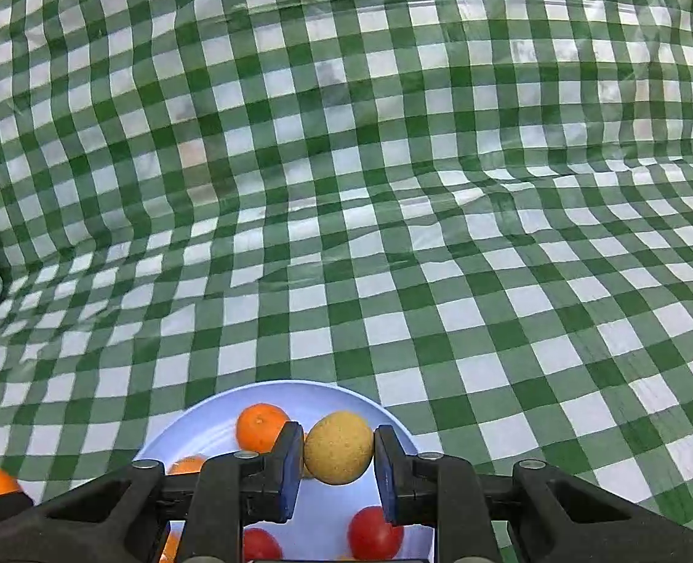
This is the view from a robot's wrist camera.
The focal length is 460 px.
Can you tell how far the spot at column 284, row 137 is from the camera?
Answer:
It's about 52.6cm away.
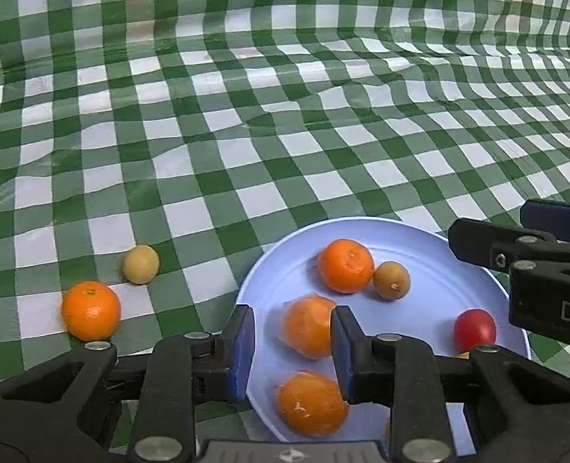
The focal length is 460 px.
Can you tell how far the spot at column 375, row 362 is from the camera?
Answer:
It's about 10.1cm away.
